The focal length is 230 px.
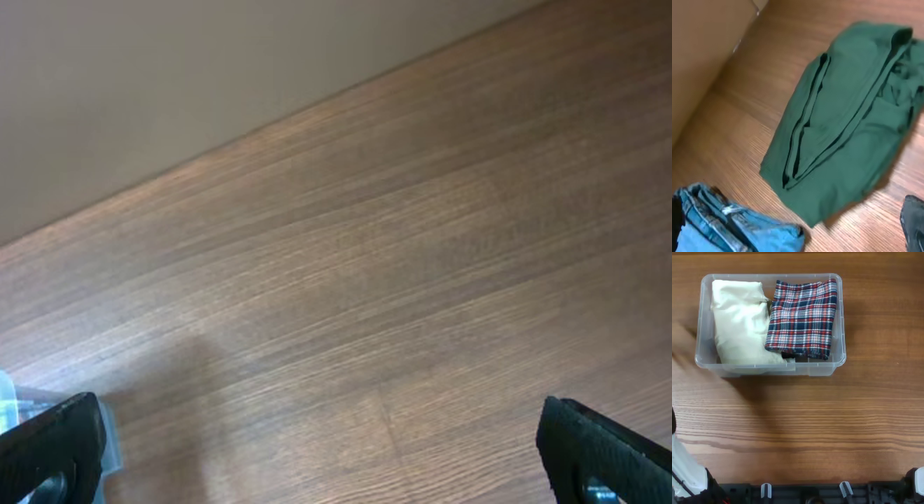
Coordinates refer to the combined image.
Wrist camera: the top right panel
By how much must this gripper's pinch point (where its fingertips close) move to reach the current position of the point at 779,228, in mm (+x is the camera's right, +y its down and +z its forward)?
(-18, 80, 155)

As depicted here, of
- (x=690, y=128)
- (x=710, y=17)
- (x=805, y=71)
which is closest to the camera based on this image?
(x=805, y=71)

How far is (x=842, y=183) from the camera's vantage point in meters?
0.222

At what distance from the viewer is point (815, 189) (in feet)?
0.742

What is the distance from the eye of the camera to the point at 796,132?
0.822 feet

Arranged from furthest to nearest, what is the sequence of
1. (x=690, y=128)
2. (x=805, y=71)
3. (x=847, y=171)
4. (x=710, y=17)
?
(x=690, y=128)
(x=710, y=17)
(x=805, y=71)
(x=847, y=171)

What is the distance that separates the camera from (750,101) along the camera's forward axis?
0.359 metres

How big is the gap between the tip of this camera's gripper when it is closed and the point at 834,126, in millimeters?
146

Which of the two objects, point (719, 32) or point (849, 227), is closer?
point (849, 227)

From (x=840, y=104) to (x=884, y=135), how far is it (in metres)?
0.054

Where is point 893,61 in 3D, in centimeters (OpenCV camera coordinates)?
(9.9, -6.6, 23.6)

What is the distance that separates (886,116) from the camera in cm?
22.3

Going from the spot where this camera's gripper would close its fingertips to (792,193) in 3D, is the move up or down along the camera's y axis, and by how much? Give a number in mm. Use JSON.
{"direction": "down", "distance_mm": 36}

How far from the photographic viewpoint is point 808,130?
0.243 meters

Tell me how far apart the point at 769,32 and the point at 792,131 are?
0.713 ft

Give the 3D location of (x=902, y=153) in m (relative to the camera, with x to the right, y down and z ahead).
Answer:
(0.111, 0.029, 0.242)

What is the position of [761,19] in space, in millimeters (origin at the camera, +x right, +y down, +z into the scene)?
(-65, -193, 409)

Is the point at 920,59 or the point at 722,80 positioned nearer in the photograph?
the point at 920,59

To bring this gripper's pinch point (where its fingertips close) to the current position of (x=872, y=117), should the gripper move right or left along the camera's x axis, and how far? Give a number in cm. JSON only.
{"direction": "right", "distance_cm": 7.6}

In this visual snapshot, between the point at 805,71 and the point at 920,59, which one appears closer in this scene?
the point at 920,59

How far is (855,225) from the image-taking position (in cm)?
24.1

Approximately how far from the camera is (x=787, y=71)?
1.134 feet

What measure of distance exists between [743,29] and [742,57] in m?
0.052

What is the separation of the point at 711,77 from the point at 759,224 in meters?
0.267

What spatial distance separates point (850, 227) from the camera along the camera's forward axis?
9.52 inches

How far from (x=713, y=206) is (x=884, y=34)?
0.281 meters

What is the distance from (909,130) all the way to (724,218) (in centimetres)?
23.0
